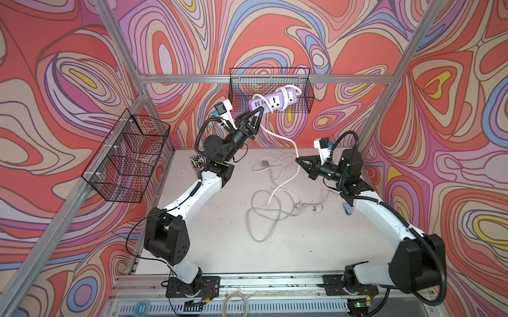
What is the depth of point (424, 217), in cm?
76.5
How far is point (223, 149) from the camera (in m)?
0.55
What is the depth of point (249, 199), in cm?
99.2
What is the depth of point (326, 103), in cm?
101.8
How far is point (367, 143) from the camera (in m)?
1.15
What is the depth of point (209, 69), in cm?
90.0
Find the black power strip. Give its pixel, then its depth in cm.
(277, 195), 101.2 cm
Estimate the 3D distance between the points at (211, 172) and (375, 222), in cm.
48.2
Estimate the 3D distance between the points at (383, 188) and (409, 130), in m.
0.32
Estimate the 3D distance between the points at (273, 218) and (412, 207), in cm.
59.2
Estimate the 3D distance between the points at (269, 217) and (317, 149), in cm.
42.5
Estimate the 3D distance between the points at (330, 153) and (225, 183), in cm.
37.6
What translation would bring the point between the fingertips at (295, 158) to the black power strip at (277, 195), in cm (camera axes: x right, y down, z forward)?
-4.2, 18.0, 25.3
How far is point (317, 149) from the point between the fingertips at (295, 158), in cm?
10.9
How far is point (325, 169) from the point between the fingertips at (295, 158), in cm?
12.3
